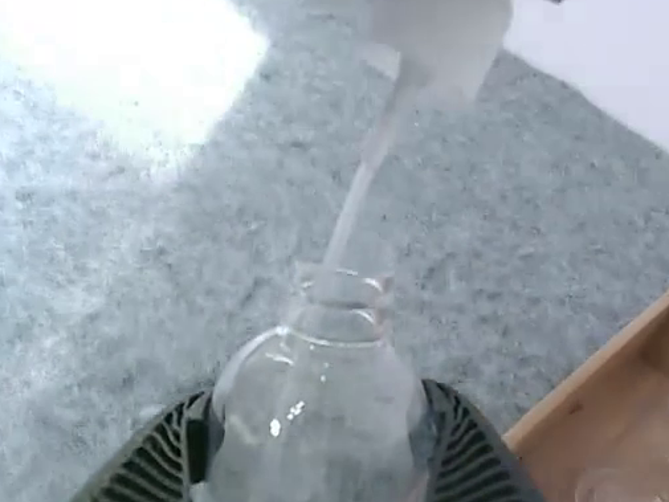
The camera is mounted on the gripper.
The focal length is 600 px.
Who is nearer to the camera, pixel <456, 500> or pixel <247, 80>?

pixel <456, 500>

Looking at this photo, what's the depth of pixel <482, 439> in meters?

0.108

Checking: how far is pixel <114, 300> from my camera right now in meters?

0.292

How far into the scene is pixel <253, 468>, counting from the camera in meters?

0.117

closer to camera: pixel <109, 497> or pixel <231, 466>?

pixel <109, 497>

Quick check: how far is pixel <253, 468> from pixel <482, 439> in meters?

0.045

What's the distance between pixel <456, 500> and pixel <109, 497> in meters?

0.053

